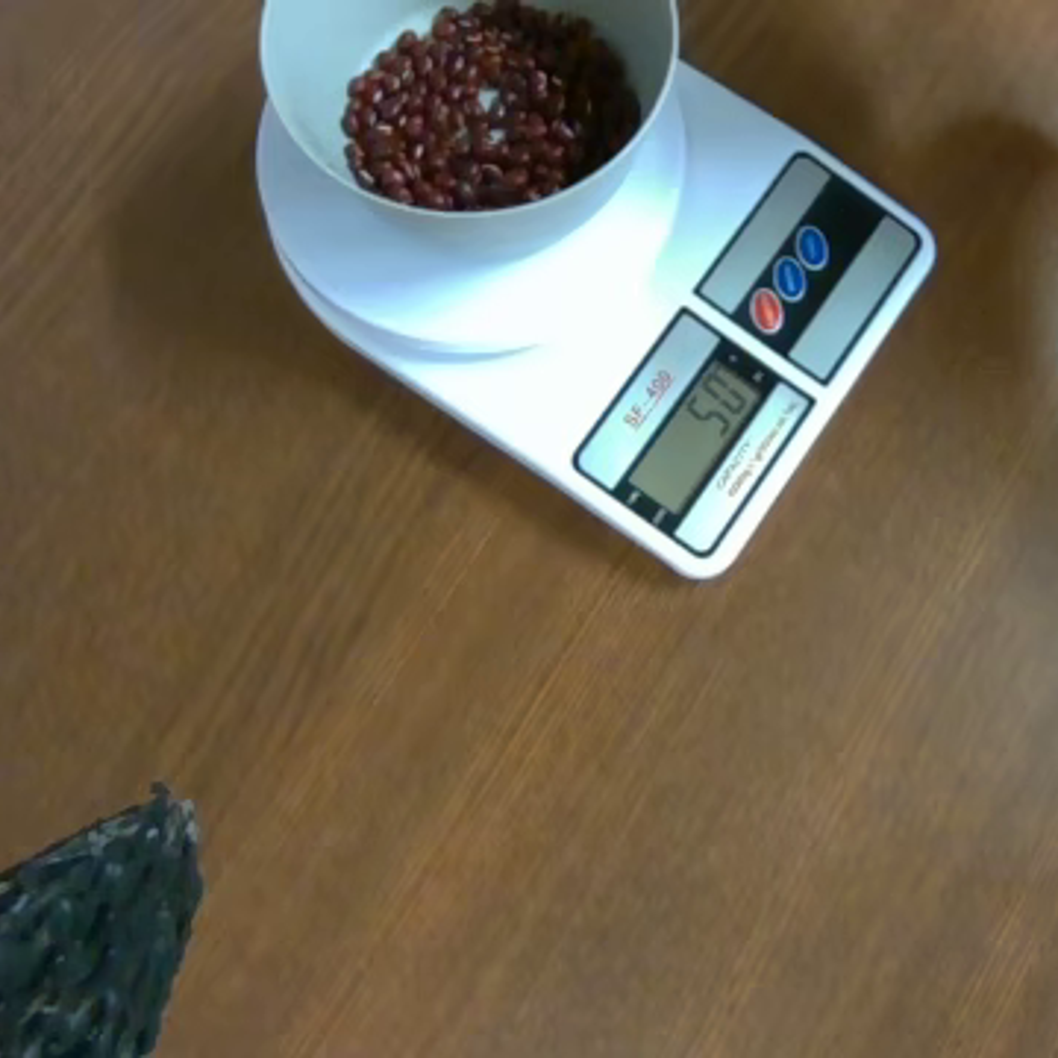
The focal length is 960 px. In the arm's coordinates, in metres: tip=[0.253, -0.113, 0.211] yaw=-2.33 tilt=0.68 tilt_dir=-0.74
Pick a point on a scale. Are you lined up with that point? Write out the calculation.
Scale: pixel (730, 354)
Going straight down, the gripper lands at: (662, 789)
Offset right in the image ~ 0.023 m
Offset up in the image ~ 0.143 m
Image right, in the arm's axes = (cos(yaw), sin(yaw)) = (cos(-2.33), sin(-2.33)) = (-0.688, -0.725)
Image up, in the arm's axes = (-sin(yaw), cos(yaw)) = (0.725, -0.688)
Move = offset right * image right + offset up * image up = 0.023 * (-0.688, -0.725) + 0.143 * (0.725, -0.688) = (0.088, -0.115) m
New position = tip + move = (0.253, -0.113) + (0.088, -0.115) = (0.341, -0.228) m
Distance to move = sqrt(0.088**2 + (-0.115)**2) = 0.145 m
Lined up (within 0.02 m)? 0.145 >= 0.02, so no
